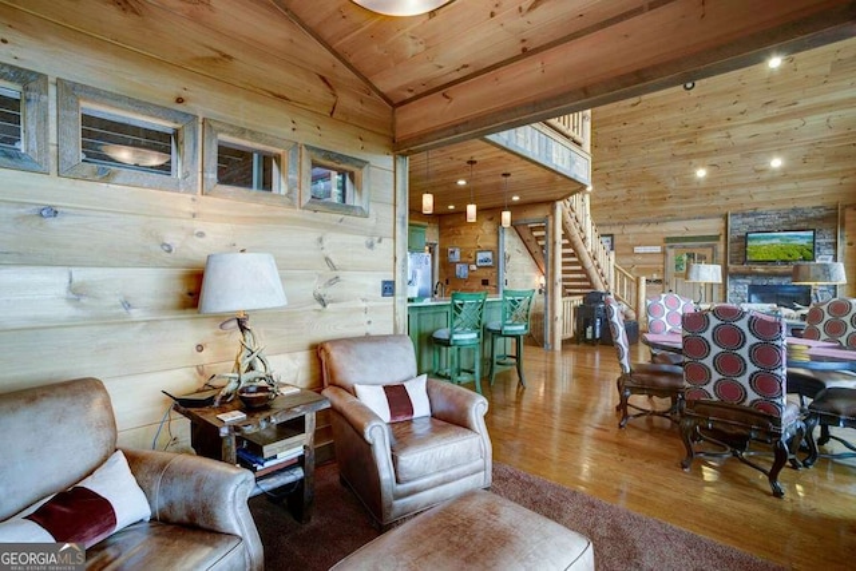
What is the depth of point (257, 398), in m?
1.942
